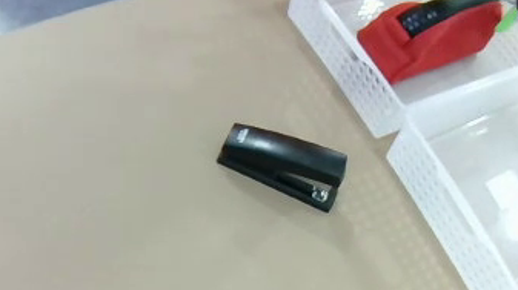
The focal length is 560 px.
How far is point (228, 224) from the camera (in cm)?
51.1
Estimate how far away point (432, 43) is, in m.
0.547
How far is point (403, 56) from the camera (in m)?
0.564
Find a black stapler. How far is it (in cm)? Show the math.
Pixel: (302, 169)
Opposite edges: (228, 137), (338, 184)
Size in pixels = √((338 − 228)² + (184 − 137)²) = 120 px
Real size ≈ 10.9 cm
Distance = focal length × real size / size in pixels = 560 × 10.9 / 120 = 50.9 cm
